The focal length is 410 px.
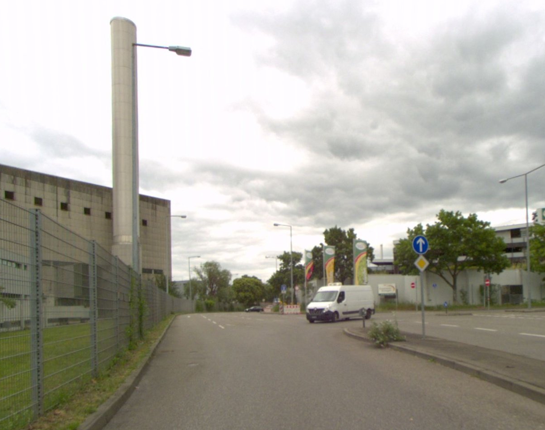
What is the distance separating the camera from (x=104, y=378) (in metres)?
7.85

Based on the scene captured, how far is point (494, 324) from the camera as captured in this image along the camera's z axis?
64.4 feet

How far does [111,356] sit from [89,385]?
1.76 metres

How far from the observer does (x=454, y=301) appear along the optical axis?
41.5 metres

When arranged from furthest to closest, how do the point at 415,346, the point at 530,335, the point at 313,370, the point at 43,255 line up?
the point at 530,335 → the point at 415,346 → the point at 313,370 → the point at 43,255

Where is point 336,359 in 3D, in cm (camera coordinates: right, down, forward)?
(172, 387, 1051)

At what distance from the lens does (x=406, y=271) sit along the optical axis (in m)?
43.1

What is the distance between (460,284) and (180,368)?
42.3 m

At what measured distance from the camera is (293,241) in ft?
174

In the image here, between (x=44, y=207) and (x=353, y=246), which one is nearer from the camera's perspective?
(x=353, y=246)

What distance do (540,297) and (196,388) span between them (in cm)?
4918

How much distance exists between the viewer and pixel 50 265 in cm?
574

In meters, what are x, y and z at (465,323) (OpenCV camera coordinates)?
(10.70, 5.88, 21.14)

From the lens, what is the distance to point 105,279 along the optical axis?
28.8 feet

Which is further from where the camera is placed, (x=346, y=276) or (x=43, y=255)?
(x=346, y=276)

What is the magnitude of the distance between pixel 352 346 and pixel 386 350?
93.0 inches

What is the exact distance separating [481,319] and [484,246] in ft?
56.9

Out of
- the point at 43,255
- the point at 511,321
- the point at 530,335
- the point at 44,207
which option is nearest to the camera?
the point at 43,255

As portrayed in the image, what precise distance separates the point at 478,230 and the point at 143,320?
1367 inches

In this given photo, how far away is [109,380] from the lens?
7929 millimetres

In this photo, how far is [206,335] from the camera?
19776 mm

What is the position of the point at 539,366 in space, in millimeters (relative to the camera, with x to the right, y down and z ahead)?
(5964, 3300, 8150)

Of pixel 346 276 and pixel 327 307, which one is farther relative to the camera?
pixel 346 276
